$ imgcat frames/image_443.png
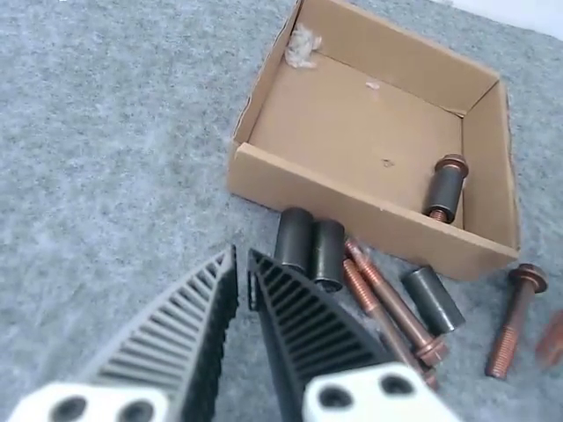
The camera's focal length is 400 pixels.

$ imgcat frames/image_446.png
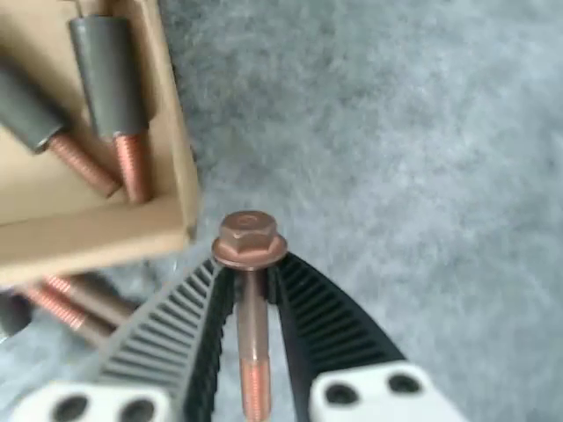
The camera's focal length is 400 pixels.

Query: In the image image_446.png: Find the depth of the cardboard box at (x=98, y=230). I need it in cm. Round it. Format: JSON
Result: {"estimate_cm": 13}
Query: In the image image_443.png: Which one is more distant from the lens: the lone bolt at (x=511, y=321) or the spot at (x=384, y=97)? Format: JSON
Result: {"estimate": "spot at (x=384, y=97)"}
